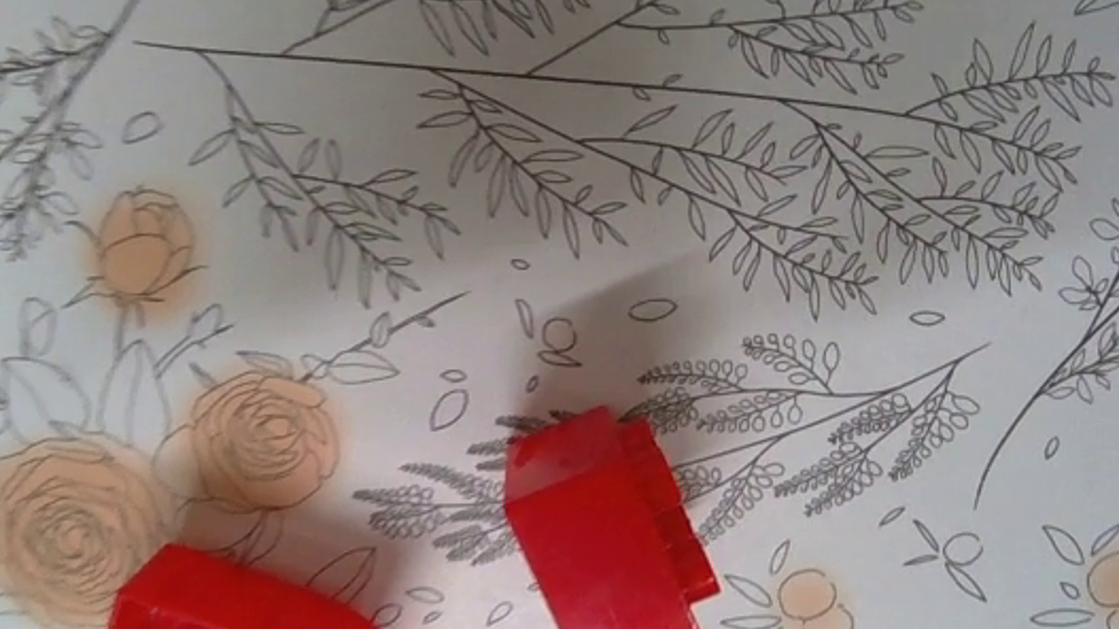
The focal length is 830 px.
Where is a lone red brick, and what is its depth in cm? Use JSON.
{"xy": [601, 545], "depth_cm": 12.5}
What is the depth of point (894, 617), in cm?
15.4
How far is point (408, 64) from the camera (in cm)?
13.6
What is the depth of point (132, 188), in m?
0.141
